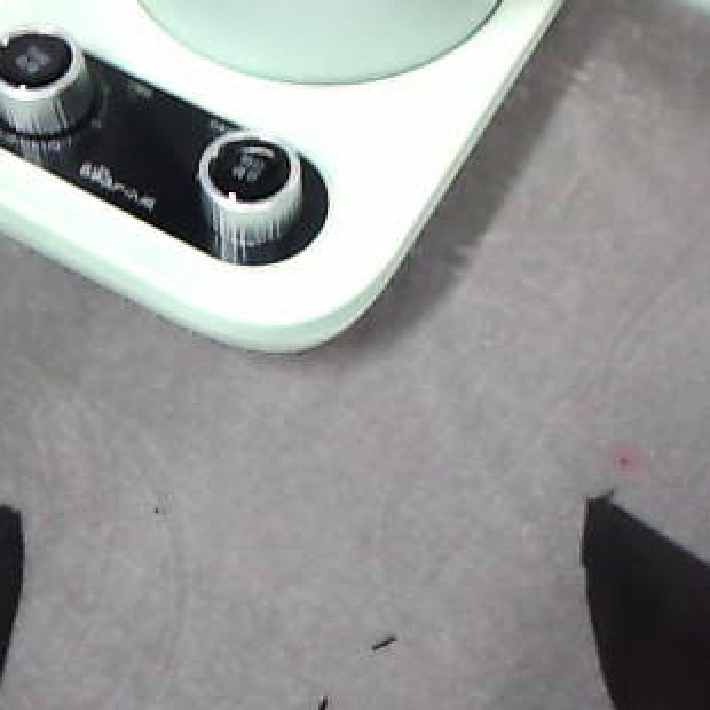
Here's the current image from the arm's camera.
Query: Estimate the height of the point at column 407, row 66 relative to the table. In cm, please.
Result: It's 5.8 centimeters up.
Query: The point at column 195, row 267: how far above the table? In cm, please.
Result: Its height is 5.6 centimeters.
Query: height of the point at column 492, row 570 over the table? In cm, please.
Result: Its height is 0.0 centimeters.
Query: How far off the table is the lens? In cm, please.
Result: The camera is at 34.1 centimeters.
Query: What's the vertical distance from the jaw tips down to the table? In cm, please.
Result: I'd estimate 21.9 centimeters.
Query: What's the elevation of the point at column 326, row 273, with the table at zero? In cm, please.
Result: Its height is 5.5 centimeters.
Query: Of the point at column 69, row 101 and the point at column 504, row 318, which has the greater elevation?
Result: The point at column 69, row 101 is higher.
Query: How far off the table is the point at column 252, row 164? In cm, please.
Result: It's 7.4 centimeters up.
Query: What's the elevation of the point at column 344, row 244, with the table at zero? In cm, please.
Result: Its height is 5.5 centimeters.
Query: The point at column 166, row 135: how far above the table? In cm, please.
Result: Its height is 5.7 centimeters.
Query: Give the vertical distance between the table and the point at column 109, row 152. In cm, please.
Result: It's 5.7 centimeters up.
